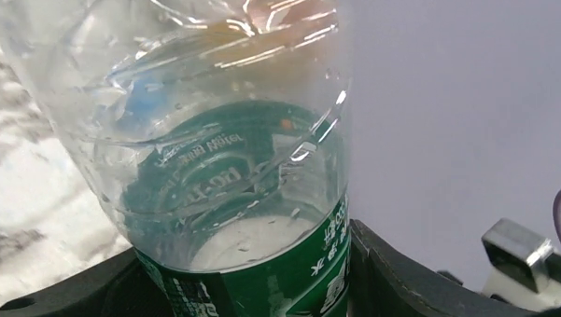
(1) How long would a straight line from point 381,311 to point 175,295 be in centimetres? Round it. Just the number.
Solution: 5
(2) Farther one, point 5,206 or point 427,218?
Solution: point 427,218
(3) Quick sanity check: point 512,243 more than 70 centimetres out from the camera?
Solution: no
